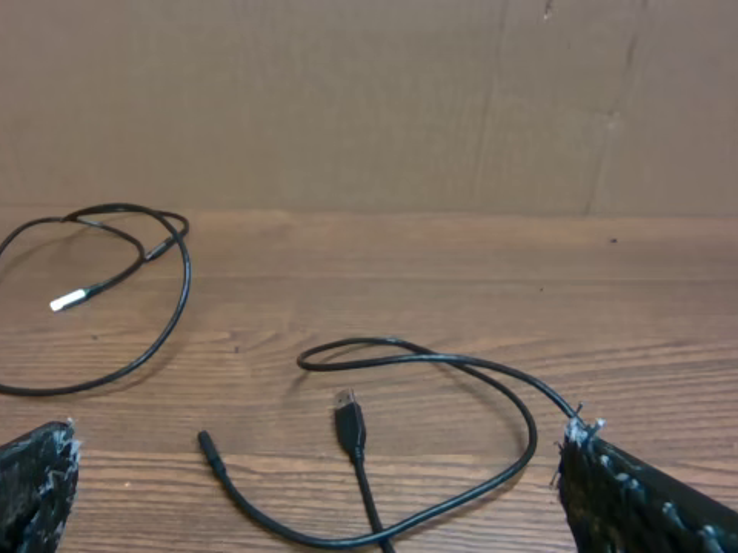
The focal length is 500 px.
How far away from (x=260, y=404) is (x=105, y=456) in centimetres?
9.9

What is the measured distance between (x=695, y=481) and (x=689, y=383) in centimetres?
9.4

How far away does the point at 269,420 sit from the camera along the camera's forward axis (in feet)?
1.05

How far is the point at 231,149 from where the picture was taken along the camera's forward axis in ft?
1.91

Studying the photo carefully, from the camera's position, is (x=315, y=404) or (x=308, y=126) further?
(x=308, y=126)

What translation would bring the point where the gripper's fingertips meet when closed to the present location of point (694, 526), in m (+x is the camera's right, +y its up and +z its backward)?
(0.051, 0.002, 0.028)

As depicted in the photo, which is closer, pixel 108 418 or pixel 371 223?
pixel 108 418

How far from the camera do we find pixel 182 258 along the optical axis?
49.1 centimetres

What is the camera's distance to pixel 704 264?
0.54 m

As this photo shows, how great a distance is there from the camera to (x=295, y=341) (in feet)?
1.28

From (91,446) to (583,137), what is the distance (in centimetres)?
58.4

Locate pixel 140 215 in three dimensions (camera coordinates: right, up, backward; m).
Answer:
(-0.277, 0.074, -0.583)

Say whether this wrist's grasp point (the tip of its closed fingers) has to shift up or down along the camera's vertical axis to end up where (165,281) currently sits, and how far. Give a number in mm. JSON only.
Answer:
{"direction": "up", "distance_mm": 29}

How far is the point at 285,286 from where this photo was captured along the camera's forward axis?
46.1cm

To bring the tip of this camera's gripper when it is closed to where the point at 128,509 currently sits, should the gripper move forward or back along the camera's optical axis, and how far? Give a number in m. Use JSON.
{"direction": "forward", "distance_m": 0.163}

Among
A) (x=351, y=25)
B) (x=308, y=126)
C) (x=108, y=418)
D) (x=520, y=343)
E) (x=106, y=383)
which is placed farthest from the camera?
(x=308, y=126)

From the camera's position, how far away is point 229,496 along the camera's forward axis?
269mm

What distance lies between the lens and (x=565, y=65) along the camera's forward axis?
0.56 meters

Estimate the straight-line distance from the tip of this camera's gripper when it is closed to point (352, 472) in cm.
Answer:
21.1

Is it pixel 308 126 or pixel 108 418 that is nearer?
pixel 108 418

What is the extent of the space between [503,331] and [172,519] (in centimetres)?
28.2

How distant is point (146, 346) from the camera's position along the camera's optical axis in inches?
14.84

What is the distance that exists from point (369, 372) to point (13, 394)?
0.816ft

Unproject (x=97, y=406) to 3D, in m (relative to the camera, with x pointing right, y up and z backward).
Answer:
(-0.182, -0.087, -0.319)

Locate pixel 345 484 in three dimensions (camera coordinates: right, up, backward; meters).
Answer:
(-0.014, -0.118, -0.283)

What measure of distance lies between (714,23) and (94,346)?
68.2 cm

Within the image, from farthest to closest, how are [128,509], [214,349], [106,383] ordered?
[214,349] > [106,383] > [128,509]
